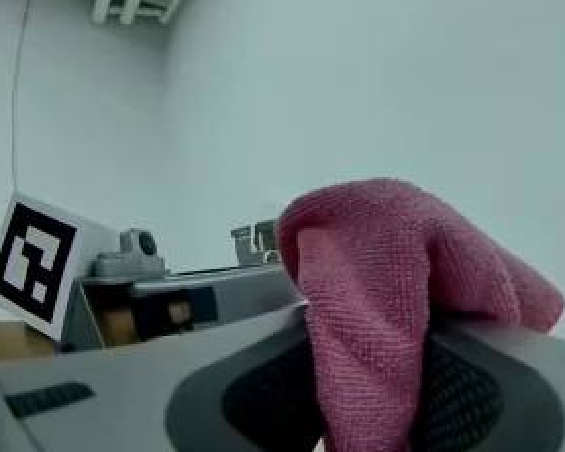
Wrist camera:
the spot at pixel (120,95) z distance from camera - 166 cm
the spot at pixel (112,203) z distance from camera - 161 cm
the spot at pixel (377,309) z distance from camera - 8 cm
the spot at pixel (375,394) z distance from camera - 8 cm
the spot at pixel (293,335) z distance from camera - 9 cm
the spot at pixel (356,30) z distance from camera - 57 cm
